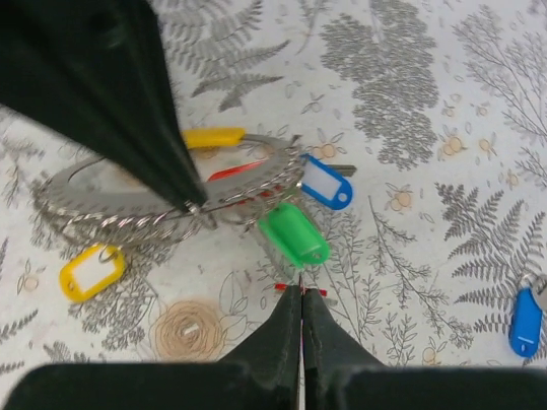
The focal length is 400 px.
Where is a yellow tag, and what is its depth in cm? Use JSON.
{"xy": [99, 266], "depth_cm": 21.5}
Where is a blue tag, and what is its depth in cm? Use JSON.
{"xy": [323, 183], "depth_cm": 25.8}
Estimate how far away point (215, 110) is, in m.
0.251
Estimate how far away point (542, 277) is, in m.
0.282
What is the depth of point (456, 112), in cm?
28.8
